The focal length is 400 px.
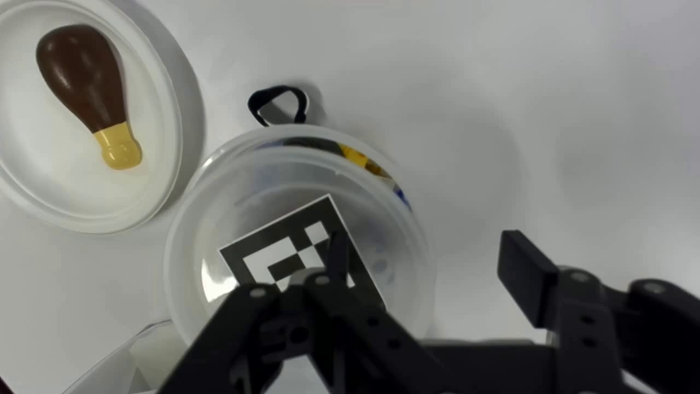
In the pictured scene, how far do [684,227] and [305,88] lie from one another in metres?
0.23

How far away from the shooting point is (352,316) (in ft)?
0.32

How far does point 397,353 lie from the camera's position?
8.3 cm

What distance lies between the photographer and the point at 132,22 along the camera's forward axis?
0.22m

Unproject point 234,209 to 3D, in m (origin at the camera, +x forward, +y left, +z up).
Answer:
(0.176, 0.052, -0.004)

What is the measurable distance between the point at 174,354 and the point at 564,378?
10.08 inches

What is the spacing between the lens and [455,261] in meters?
0.25

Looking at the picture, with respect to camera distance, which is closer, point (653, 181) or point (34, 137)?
point (653, 181)

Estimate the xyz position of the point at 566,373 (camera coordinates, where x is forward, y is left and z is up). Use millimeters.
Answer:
(75, -40, -33)

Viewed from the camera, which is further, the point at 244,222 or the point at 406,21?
the point at 406,21

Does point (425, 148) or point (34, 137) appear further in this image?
point (34, 137)

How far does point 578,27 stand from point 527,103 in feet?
0.14

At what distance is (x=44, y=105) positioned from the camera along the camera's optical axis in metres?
0.26

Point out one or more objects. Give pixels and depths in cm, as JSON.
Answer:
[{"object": "white lid", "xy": [273, 256], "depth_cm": 17.3}, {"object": "brown-and-yellow drumstick", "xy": [82, 76], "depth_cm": 23.7}]

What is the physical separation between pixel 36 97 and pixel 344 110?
0.659 ft

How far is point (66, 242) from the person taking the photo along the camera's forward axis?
297 millimetres

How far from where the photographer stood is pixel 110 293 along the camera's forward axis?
1.002 ft

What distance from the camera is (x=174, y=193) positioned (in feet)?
0.87
